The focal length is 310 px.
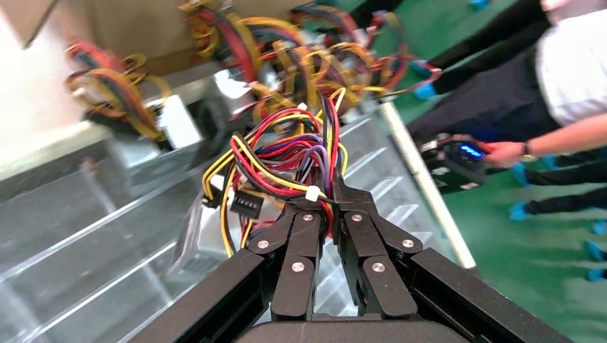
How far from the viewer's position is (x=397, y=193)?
70.3 cm

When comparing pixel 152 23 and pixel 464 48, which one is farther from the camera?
pixel 464 48

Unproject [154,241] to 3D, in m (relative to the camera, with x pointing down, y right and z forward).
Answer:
(0.100, -0.226, 0.465)

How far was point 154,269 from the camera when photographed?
458mm

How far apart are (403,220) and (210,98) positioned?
471 mm

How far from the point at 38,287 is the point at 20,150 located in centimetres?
17.7

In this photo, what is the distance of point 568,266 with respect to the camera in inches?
98.76

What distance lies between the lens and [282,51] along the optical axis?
34.5 centimetres

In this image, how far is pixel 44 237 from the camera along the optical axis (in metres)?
0.402

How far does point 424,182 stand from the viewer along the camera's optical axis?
68.9cm

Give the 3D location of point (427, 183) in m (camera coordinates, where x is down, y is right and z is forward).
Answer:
(0.019, 0.270, 0.690)

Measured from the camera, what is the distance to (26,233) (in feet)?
1.291

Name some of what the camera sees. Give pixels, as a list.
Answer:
- box (195, 244)

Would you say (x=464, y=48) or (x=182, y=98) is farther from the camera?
(x=464, y=48)

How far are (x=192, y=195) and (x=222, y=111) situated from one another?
0.160 m

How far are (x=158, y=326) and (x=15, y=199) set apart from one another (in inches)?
18.21

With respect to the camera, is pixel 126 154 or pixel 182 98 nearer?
pixel 126 154

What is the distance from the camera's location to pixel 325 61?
38.2cm
